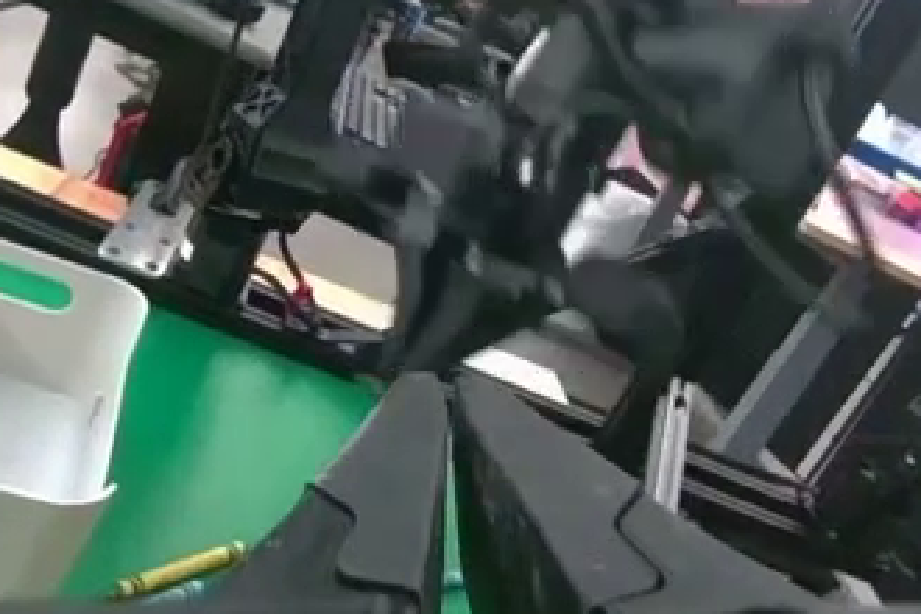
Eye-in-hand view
**Which side of the yellow-brown crayon @ x=177, y=567 are the jaws on in the picture, left or right?**
right

**Would moving the gripper ahead by 13 centimetres carry its fingertips past the yellow-brown crayon @ x=177, y=567?**
no

